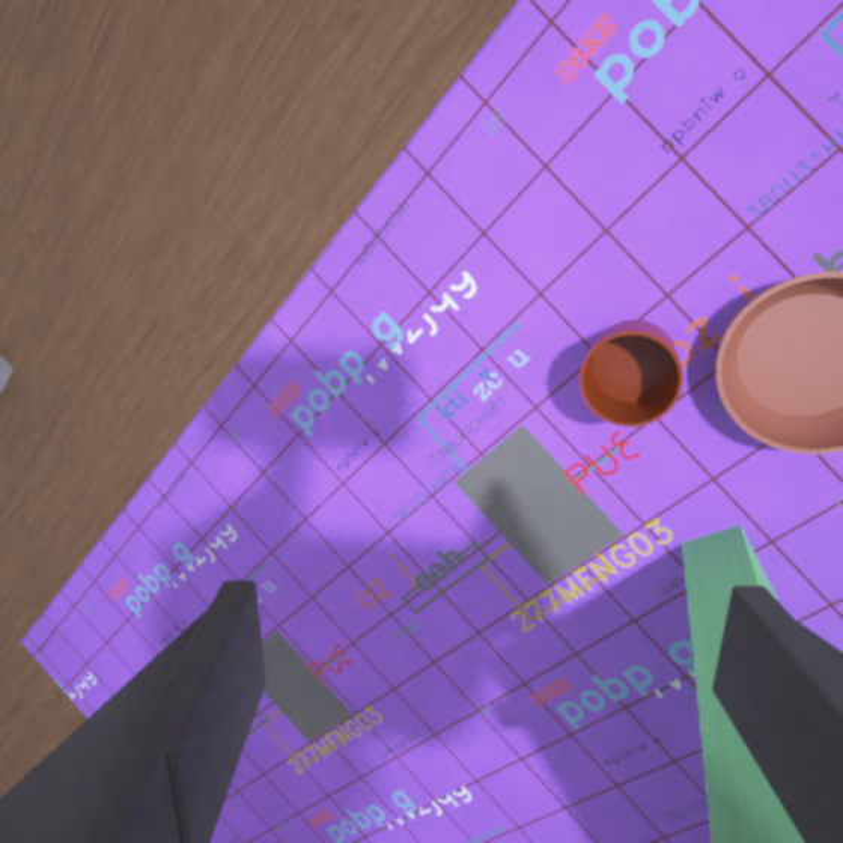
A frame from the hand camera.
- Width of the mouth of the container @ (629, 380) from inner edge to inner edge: 3 cm
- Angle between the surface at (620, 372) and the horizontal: 0°
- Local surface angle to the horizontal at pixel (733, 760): 90°
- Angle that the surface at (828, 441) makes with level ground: 79°
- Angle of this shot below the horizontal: 63°
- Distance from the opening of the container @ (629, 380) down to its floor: 3 cm
